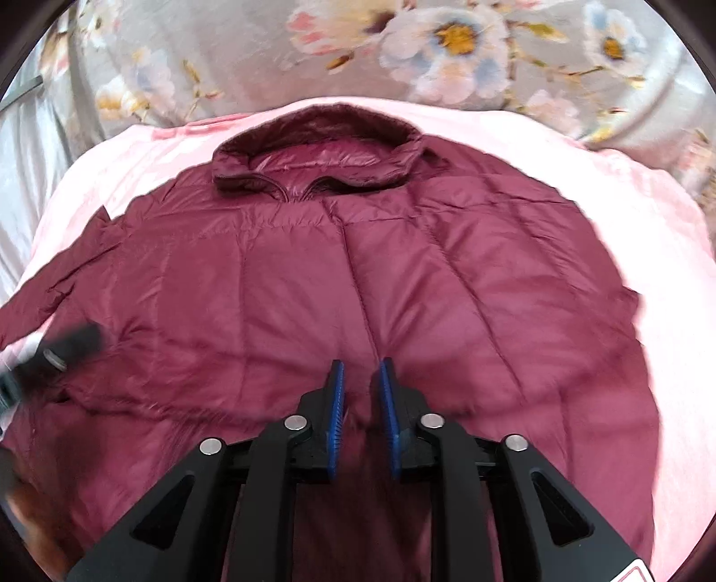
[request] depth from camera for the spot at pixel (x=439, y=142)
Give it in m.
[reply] 0.250 m
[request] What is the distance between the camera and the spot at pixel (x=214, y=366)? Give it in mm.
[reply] 127 mm
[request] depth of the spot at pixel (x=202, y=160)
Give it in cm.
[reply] 34.8 cm
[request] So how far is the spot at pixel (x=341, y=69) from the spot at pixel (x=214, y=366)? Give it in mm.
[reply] 482 mm
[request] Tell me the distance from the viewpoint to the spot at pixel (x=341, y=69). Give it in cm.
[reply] 35.0 cm
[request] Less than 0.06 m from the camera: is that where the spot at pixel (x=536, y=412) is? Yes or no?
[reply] no
